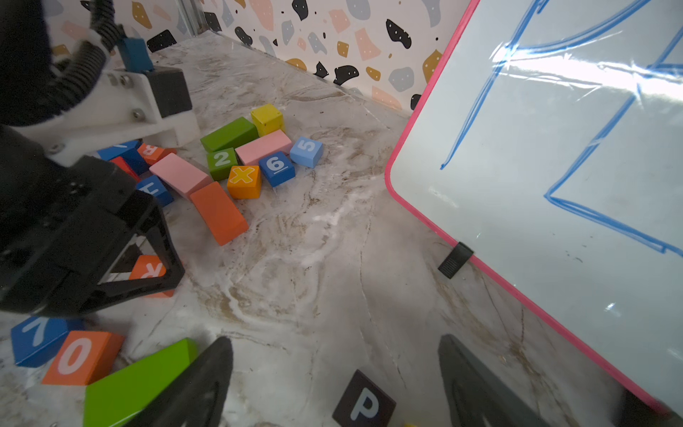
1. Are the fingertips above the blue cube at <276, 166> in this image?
No.
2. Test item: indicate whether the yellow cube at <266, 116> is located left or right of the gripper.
It's left for the yellow cube at <266, 116>.
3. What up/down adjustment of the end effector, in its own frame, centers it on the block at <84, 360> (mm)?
Move 64 mm down.
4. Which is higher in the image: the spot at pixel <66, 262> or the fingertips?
The spot at pixel <66, 262> is higher in the image.
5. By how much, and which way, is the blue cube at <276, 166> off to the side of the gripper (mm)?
Around 68 mm left.
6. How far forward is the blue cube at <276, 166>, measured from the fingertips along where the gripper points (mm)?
Still 190 mm.
